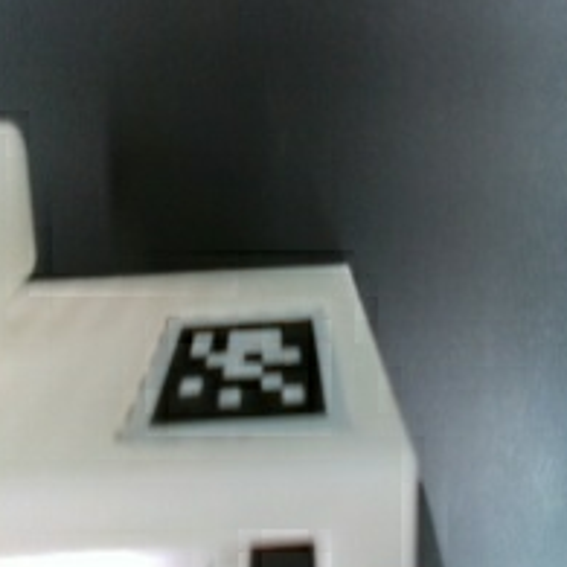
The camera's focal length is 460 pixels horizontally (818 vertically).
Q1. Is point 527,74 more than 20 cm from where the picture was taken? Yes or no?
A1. No.

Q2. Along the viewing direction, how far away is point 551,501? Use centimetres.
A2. 9.4 cm.

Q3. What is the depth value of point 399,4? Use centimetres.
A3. 7.9 cm.

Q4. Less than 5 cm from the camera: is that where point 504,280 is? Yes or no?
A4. No.

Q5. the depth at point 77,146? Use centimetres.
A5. 8.3 cm.

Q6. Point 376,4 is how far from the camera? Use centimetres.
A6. 7.9 cm.

